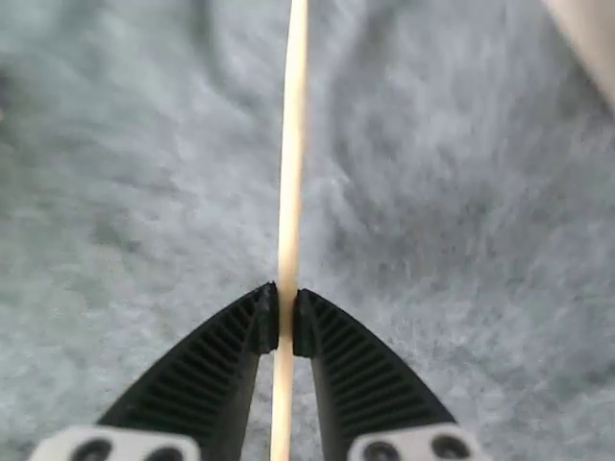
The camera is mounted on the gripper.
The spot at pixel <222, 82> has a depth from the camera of 0.129 metres.
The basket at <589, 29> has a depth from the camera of 0.118 metres.
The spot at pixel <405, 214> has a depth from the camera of 0.145 metres.
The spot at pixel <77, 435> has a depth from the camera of 0.071 metres.
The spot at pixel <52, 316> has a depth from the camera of 0.157 metres.
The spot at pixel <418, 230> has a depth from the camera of 0.148 metres.
